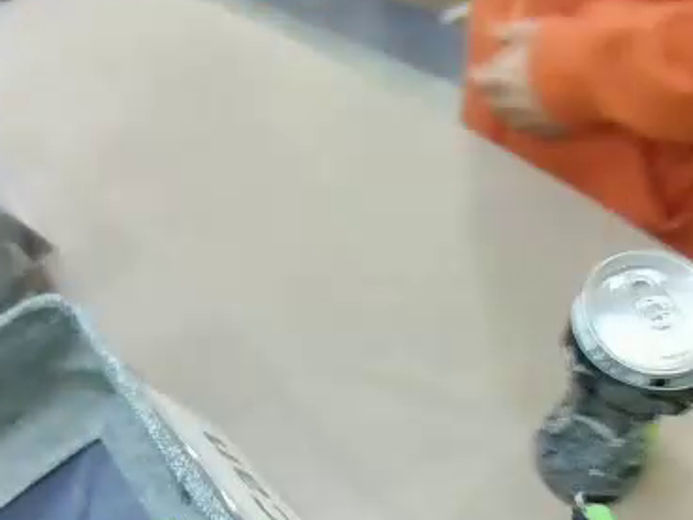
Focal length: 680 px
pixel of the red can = no red can visible
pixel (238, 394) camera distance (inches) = 14.9
